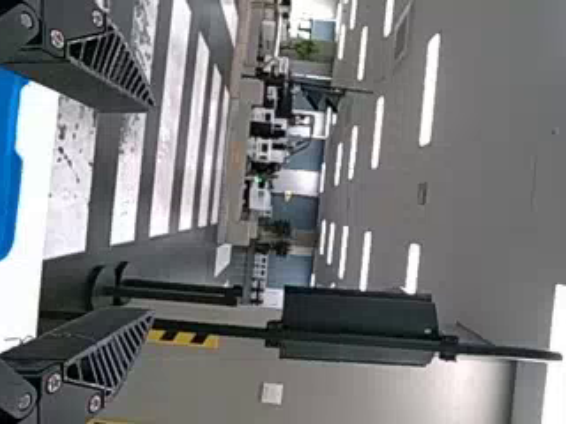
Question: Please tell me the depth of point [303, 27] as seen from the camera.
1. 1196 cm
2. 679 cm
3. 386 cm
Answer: 1

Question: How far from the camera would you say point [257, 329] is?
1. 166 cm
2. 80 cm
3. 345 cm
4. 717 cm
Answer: 1

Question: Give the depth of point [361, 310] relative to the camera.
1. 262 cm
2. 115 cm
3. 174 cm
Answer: 3

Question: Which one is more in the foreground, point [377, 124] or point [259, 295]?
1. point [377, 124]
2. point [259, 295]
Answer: 1

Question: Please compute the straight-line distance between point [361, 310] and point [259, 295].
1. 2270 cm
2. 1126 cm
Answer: 2

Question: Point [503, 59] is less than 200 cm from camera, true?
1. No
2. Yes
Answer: 1

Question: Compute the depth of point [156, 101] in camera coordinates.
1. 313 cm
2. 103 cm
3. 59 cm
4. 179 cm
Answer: 1

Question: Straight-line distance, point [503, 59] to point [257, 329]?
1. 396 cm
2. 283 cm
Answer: 2

